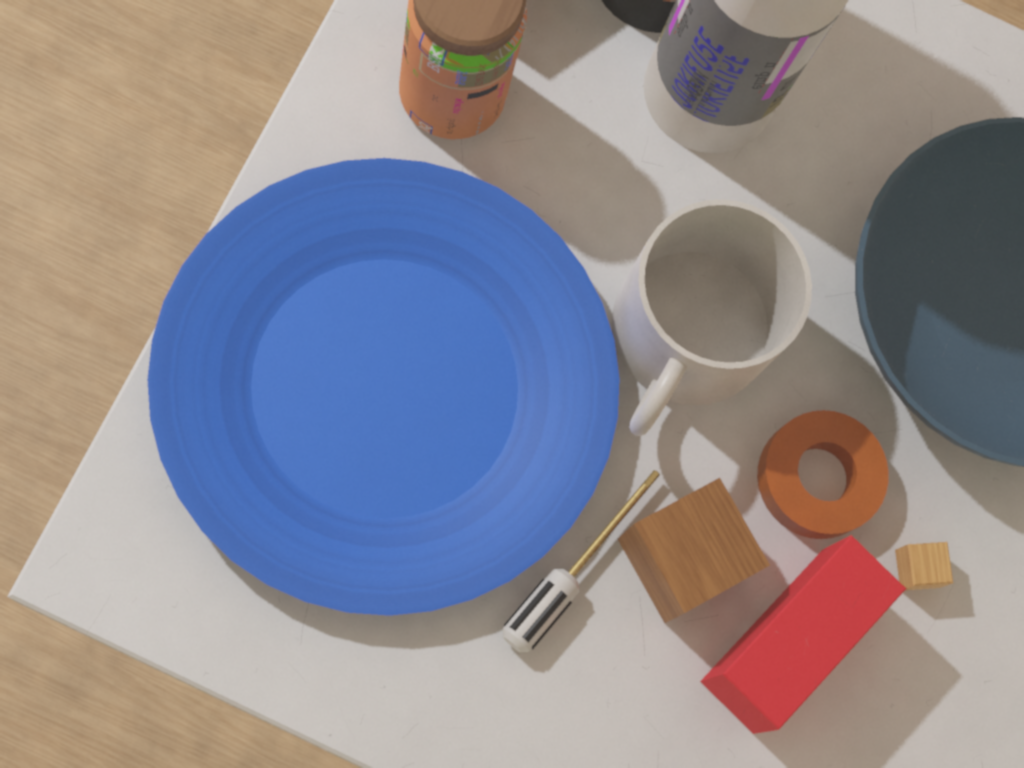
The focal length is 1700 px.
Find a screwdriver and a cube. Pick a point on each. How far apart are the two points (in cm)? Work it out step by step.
Screwdriver: pixel (559, 588), depth ≈ 87.2 cm
Cube: pixel (924, 565), depth ≈ 89.2 cm
Difference across the image ≈ 19.2 cm
Depth difference = 89.2 − 87.2 = 2.0 cm
Distance = √(difference across the image² + depth difference²) = √(19.2² + 2.0²) = 19.3 cm
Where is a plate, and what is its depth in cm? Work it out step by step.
Location: (383, 386)
Edge pixels: (219, 222), (547, 550)
Size in pixels = √((547 − 219)² + (550 − 222)²) = 464 px
Physical size ≈ 24.3 cm
Distance from the camera = focal length × physical size / size in pixels = 1700 × 24.3 / 464 = 89.0 cm
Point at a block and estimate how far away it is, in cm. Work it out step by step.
Location: (803, 636)
Edge pixels: (732, 713), (875, 558)
Size in pixels = √((875 − 732)² + (713 − 558)²) = 211 px
Physical size ≈ 10.7 cm
Distance from the camera = focal length × physical size / size in pixels = 1700 × 10.7 / 211 = 86.2 cm
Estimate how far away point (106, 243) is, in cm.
182.1
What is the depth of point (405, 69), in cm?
89.6
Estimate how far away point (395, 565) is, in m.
0.871
